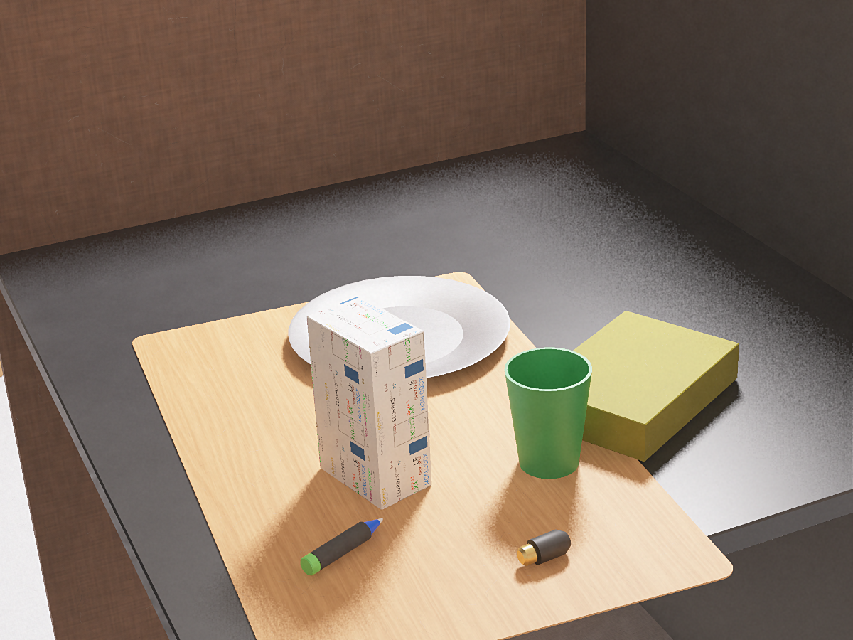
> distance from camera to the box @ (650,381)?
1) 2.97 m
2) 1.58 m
2) 1.58 m
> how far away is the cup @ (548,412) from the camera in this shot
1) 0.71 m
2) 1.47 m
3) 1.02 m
2) 1.47 m
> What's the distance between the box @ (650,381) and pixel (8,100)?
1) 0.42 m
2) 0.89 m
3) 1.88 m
2) 0.89 m
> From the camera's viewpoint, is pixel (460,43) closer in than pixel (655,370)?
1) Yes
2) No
2) No
